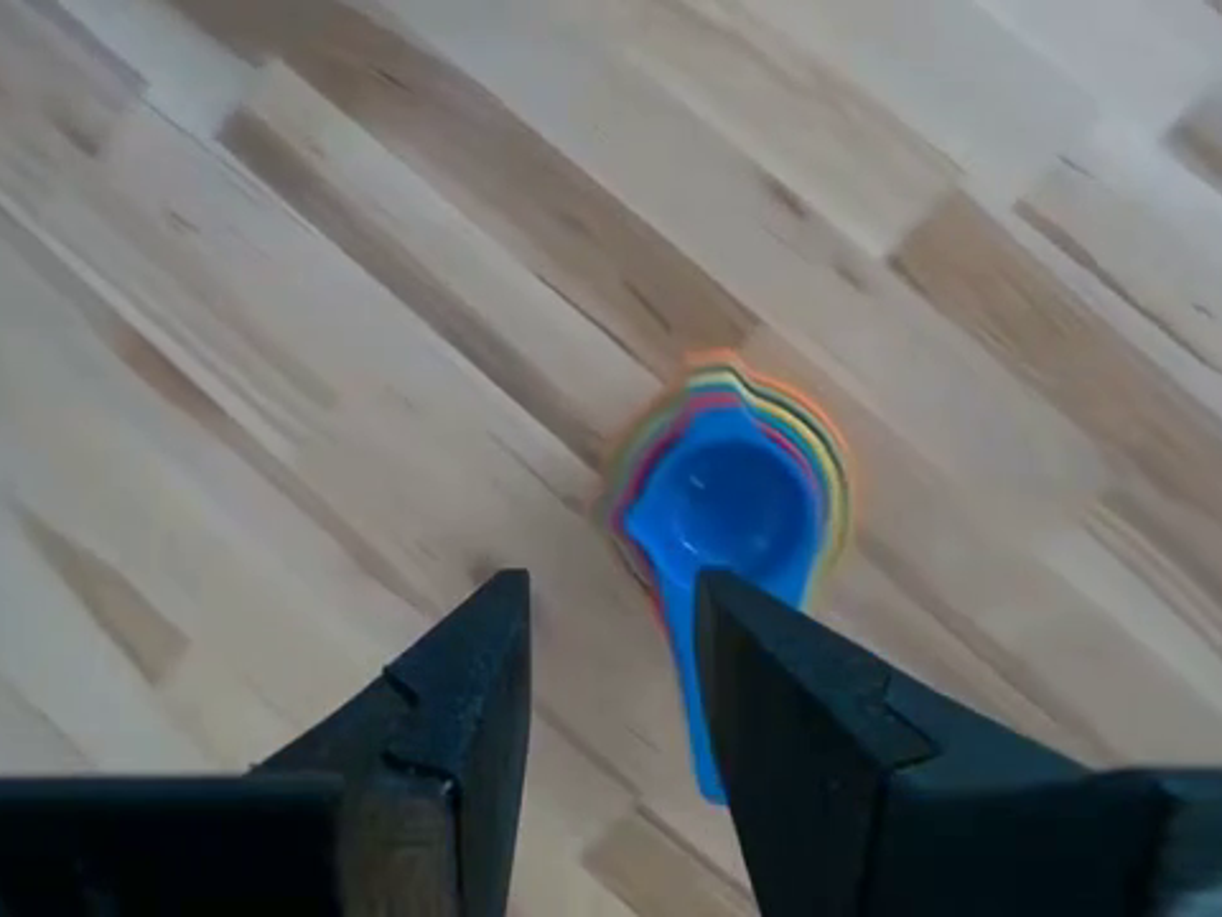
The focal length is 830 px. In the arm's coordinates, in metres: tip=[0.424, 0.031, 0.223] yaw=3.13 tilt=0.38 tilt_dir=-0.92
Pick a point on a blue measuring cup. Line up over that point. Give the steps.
Blue measuring cup: at (721, 513)
Spot straight below the gripper: (695, 489)
Offset right in the picture ≈ 0.008 m
Offset up in the picture ≈ -0.008 m
Picture right, in the arm's axes = (cos(yaw), sin(yaw)) = (cos(3.13), sin(3.13)) = (-1.000, 0.012)
Picture up, in the arm's axes = (-sin(yaw), cos(yaw)) = (-0.012, -1.000)
Move = offset right * picture right + offset up * picture up = 0.008 * (-1.000, 0.012) + (-0.008) * (-0.012, -1.000) = (-0.008, 0.008) m
New position = tip + move = (0.424, 0.031) + (-0.008, 0.008) = (0.416, 0.039) m
Length of the move = sqrt((-0.008)^2 + 0.008^2) = 0.011 m
Lined up before the move (within 0.02 m)? 0.011 < 0.02, so yes
